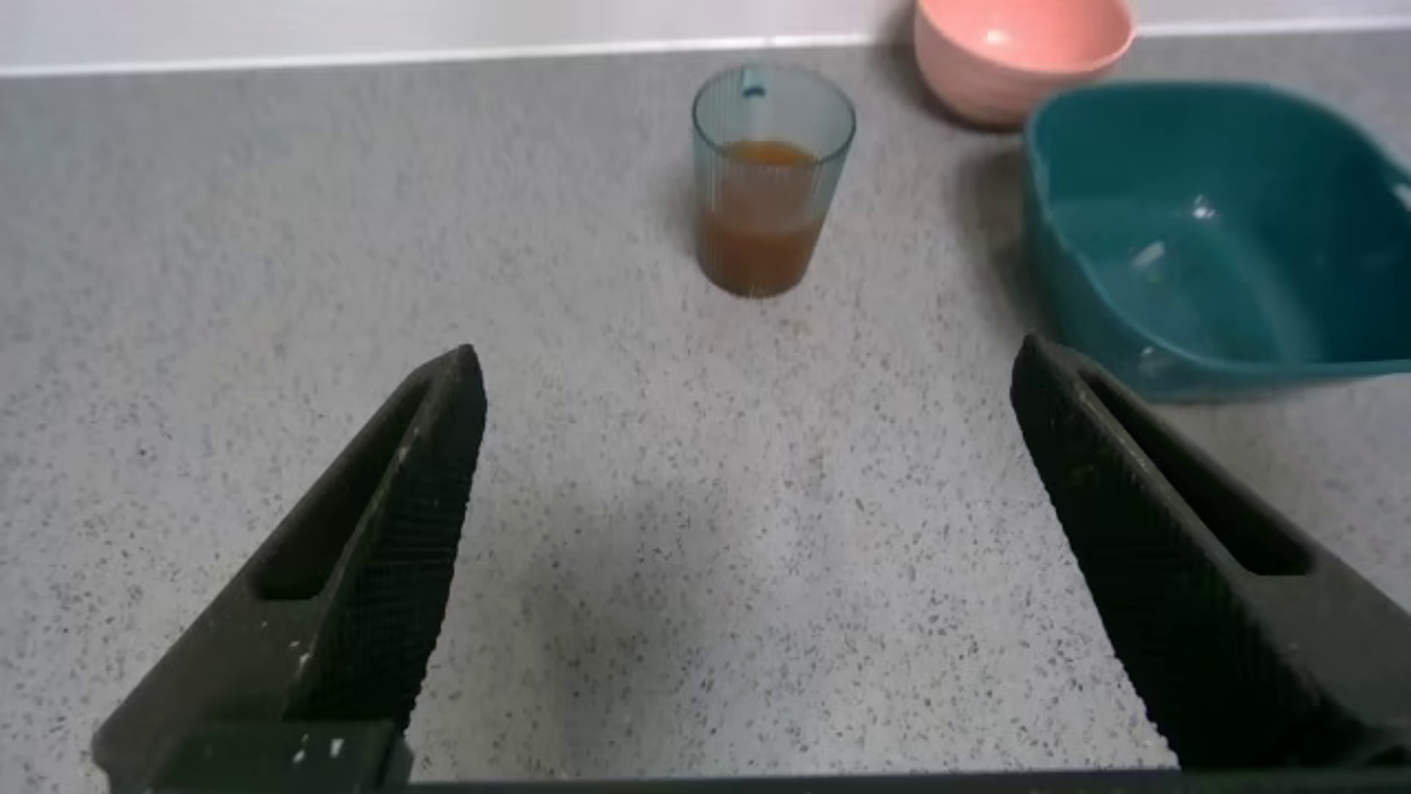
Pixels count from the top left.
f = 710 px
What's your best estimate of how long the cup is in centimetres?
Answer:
about 13 centimetres
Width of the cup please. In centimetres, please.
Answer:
about 8 centimetres
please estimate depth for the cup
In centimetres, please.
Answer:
about 35 centimetres
